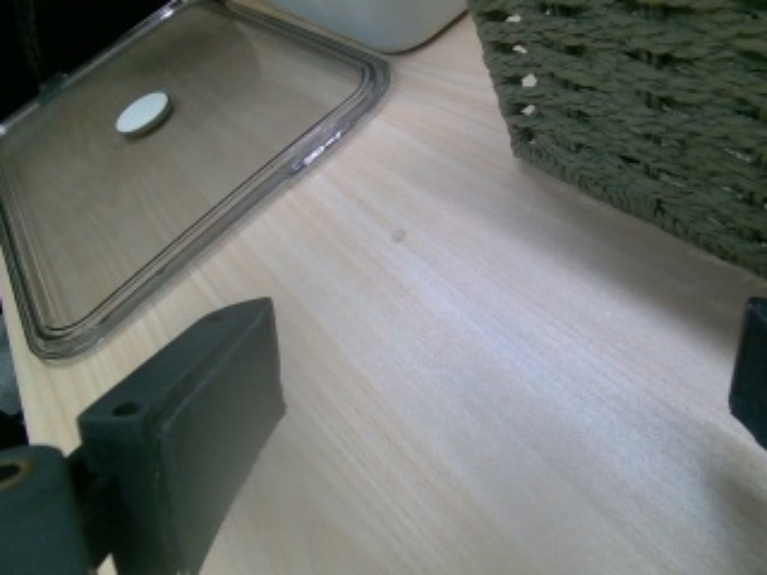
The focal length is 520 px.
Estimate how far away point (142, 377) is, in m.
0.068
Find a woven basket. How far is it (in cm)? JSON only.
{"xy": [753, 118], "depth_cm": 10.7}
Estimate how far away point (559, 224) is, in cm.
17.0
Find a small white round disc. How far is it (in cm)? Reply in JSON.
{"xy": [145, 113], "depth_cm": 30.9}
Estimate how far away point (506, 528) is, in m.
0.124
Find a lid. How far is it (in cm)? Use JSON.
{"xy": [137, 159], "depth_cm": 29.3}
